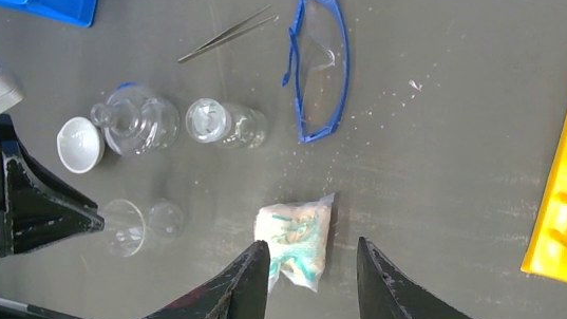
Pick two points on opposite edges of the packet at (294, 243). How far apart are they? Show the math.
Physical size ≈ 8.0 cm
Edge pixels: (293, 203), (295, 284)
Apparent size = sqrt((295 - 293)^2 + (284 - 203)^2) = 81 px
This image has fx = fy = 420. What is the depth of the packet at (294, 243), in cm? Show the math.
Depth = focal length * physical size / apparent size = 420 * 8.0 / 81 = 41.5 cm
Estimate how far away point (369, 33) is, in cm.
40.5
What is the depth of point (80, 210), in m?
0.377
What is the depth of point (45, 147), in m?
0.528
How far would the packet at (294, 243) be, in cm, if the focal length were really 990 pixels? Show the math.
Depth = focal length * physical size / apparent size = 990 * 8.0 / 81 = 97.8 cm
